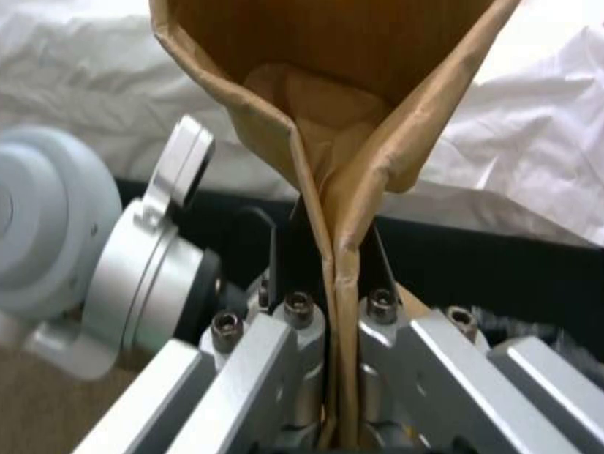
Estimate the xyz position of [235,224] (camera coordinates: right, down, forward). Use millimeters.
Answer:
(-111, -3, 580)

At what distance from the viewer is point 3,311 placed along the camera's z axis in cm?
21.1

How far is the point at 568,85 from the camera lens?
0.452 meters

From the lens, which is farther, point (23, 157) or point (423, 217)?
point (423, 217)

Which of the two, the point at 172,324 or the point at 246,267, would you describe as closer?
the point at 172,324

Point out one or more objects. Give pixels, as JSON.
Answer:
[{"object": "paper bag", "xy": [342, 61]}]

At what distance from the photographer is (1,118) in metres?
0.547

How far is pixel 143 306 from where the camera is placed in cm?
22.5

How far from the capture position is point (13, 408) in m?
0.654

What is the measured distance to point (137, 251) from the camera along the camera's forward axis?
0.229 m

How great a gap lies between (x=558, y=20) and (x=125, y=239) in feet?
1.804

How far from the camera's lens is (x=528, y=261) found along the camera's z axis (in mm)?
533

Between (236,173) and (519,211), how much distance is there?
1.326ft

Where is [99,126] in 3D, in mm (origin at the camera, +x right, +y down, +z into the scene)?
(-321, -120, 543)

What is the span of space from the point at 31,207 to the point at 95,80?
38.8 cm

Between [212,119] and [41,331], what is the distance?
1.122ft

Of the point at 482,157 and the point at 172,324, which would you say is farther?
the point at 482,157

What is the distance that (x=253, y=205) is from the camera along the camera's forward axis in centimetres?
57.0
